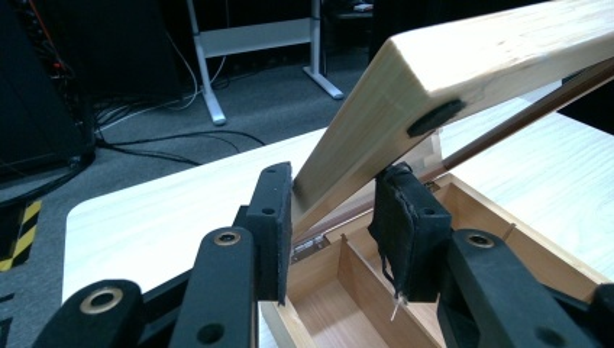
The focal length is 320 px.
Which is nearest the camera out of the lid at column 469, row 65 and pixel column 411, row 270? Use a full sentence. Comparing the lid at column 469, row 65 and pixel column 411, row 270, the smaller distance from the camera belongs to the lid at column 469, row 65.
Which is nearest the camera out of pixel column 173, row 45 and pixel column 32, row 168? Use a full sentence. Comparing pixel column 173, row 45 and pixel column 32, row 168, the smaller distance from the camera belongs to pixel column 32, row 168.
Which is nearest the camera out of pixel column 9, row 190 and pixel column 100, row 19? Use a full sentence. Comparing pixel column 9, row 190 and pixel column 100, row 19, the smaller distance from the camera belongs to pixel column 9, row 190.
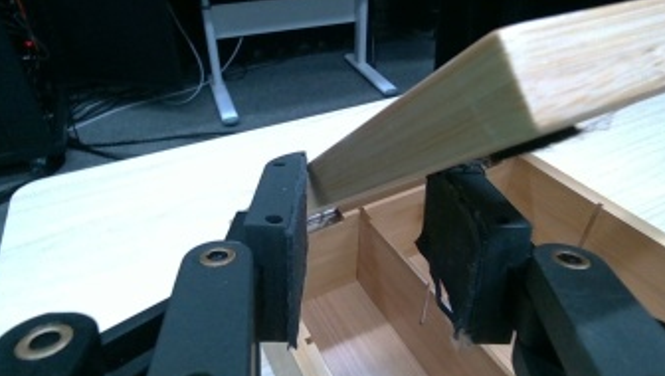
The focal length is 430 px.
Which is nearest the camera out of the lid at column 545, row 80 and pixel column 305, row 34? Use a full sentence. Comparing the lid at column 545, row 80 and pixel column 305, row 34, the smaller distance from the camera belongs to the lid at column 545, row 80.
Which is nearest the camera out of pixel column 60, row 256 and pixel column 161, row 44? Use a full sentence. Comparing pixel column 60, row 256 and pixel column 161, row 44, the smaller distance from the camera belongs to pixel column 60, row 256.
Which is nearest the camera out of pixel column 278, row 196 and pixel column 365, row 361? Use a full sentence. Comparing pixel column 278, row 196 and pixel column 365, row 361, the smaller distance from the camera belongs to pixel column 278, row 196.
